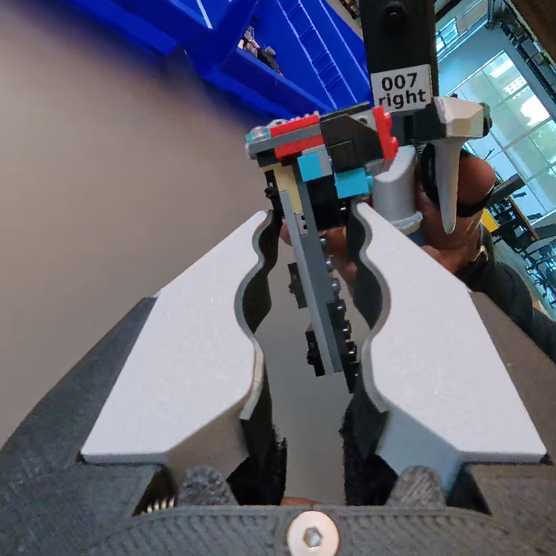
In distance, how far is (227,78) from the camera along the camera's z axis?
41.0 cm

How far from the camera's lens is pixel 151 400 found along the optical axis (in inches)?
2.94

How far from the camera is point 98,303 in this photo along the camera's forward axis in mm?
213

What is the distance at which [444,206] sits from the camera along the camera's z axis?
0.196 metres

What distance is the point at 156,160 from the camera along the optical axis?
0.987 ft
